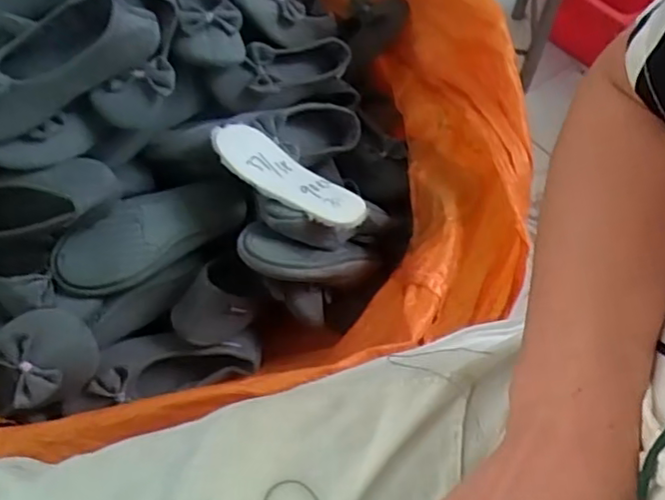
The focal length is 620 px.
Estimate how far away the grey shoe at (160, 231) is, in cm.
76.6
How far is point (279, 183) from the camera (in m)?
0.720
